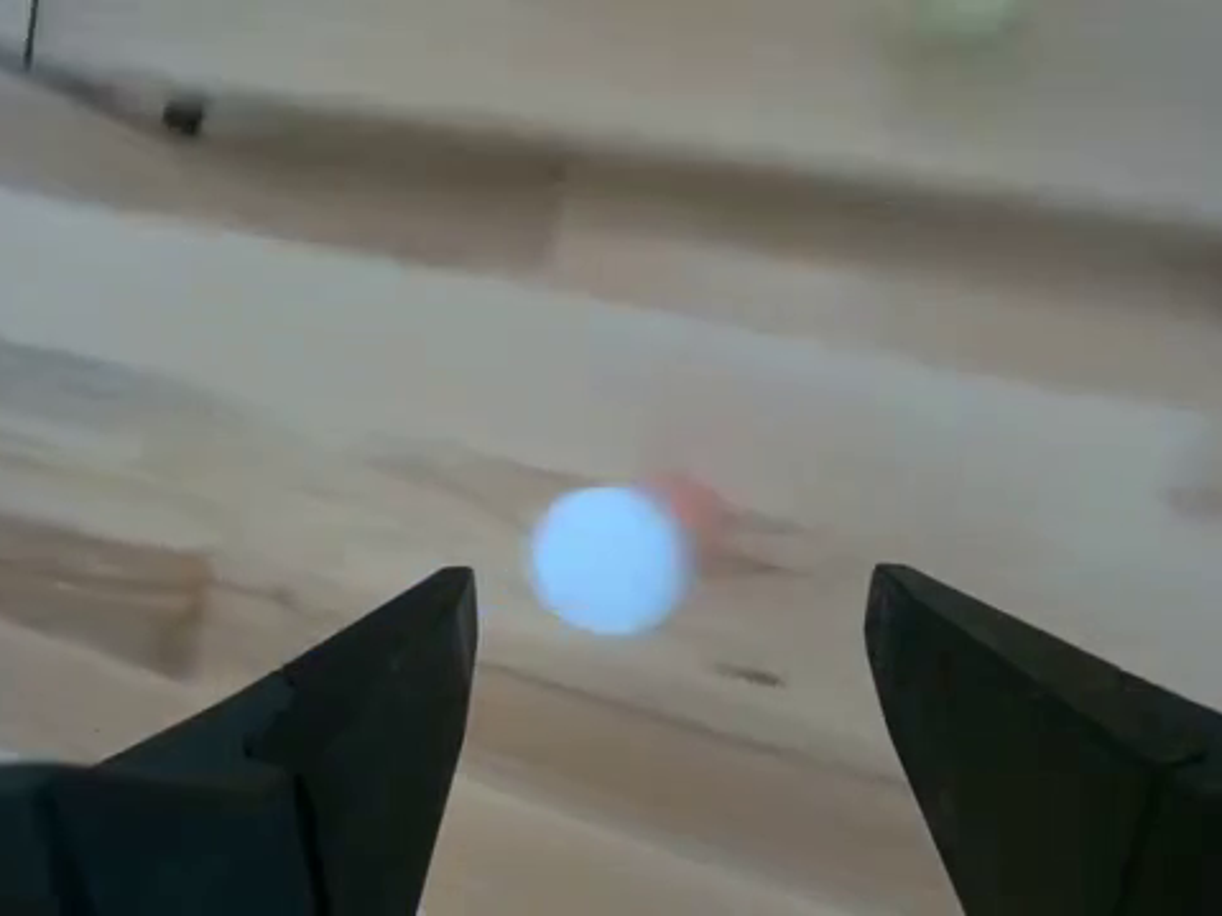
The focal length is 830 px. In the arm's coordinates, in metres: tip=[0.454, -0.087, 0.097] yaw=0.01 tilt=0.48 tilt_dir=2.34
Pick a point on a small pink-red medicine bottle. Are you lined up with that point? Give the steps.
Small pink-red medicine bottle: at (605, 560)
Spot straight below the gripper: (778, 529)
Gap right in the picture ~ -0.023 m
Gap up in the picture ~ -0.001 m
Picture right, in the arm's axes = (cos(yaw), sin(yaw)) = (cos(0.01), sin(0.01)) = (1.000, 0.010)
Picture up, in the arm's axes = (-sin(yaw), cos(yaw)) = (-0.010, 1.000)
Move = gap right * picture right + gap up * picture up = -0.023 * (1.000, 0.010) + (-0.001) * (-0.010, 1.000) = (-0.023, -0.001) m
Goal = tip + move = (0.454, -0.087) + (-0.023, -0.001) = (0.431, -0.088) m
Distance to move = sqrt((-0.023)**2 + (-0.001)**2) = 0.023 m
Lined up (within 0.02 m)? 0.023 >= 0.02, so no
